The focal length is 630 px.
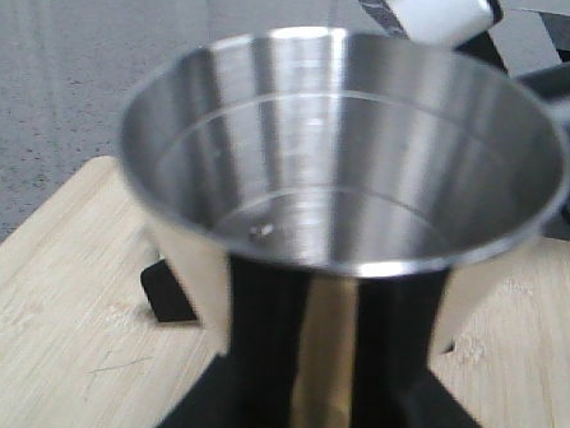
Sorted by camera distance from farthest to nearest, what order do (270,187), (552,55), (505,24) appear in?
(505,24) > (552,55) > (270,187)

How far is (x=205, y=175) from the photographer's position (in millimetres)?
82

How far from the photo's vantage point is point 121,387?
0.212 metres

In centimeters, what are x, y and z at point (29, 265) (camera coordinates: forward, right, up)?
(25.8, -10.1, -2.0)

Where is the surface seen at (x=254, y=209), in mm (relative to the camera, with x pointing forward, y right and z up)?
(88, -4, 1)

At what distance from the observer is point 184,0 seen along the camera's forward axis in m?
0.610

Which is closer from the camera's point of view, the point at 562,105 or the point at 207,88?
the point at 207,88

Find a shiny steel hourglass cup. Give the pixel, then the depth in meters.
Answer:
(343, 149), 0.089 meters

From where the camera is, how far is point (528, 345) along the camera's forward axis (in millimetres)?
236

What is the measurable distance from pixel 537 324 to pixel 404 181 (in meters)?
0.183

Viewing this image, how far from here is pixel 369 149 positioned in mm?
89

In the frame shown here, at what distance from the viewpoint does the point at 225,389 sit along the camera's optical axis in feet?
0.286

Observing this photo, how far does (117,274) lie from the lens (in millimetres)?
256

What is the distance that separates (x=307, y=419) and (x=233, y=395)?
0.56 inches

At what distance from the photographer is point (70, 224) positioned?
28.1 cm

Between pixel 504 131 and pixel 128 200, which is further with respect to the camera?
pixel 128 200

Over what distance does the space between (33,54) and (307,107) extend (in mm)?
446

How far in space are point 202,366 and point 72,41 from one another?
36.8cm
